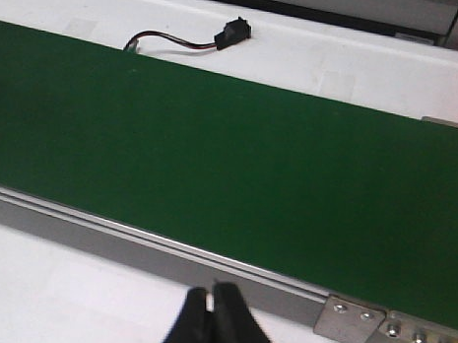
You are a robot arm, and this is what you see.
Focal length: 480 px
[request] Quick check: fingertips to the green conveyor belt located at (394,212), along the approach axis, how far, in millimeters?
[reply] The forward distance from the fingertips along the gripper's pointing direction to the green conveyor belt located at (394,212) is 191 millimeters.
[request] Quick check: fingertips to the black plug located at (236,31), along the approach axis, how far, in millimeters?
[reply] The forward distance from the fingertips along the gripper's pointing direction to the black plug located at (236,31) is 424 millimeters.
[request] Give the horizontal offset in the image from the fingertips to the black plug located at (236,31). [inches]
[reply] Lining my fingers up with the black plug located at (236,31) takes a sideways move of 0.9 inches right.
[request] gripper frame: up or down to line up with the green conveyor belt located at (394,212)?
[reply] To aim directly at the green conveyor belt located at (394,212), the end effector must shift, in its own frame, down.
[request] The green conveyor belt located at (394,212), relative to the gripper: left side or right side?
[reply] From the hand's current position, the green conveyor belt located at (394,212) is to the right.
